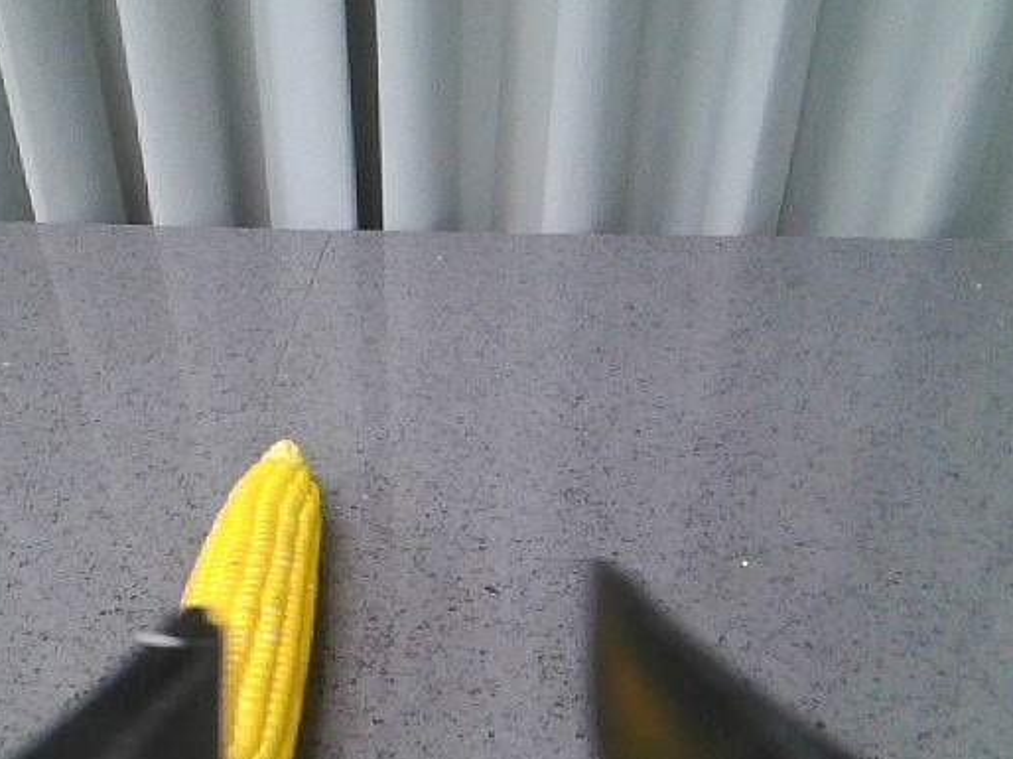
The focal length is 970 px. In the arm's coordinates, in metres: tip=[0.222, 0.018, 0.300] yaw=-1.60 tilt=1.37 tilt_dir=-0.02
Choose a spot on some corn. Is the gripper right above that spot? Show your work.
Corn: pixel (259, 621)
Spot straight below the gripper: below the picture
Error right in the picture ≈ -0.058 m
Error up in the picture ≈ 0.151 m
Picture right, in the arm's axes = (cos(yaw), sin(yaw)) = (cos(-1.60), sin(-1.60)) = (-0.029, -1.000)
Picture up, in the arm's axes = (-sin(yaw), cos(yaw)) = (1.000, -0.029)
Move = error right × picture right + error up × picture up = -0.058 × (-0.029, -1.000) + 0.151 × (1.000, -0.029) = (0.153, 0.054) m
Target = tip + move = (0.222, 0.018) + (0.153, 0.054) = (0.375, 0.072) m
Distance to move = √(0.153² + 0.054²) = 0.162 m
Lined up (within 0.02 m)? 0.162 ≥ 0.02, so no
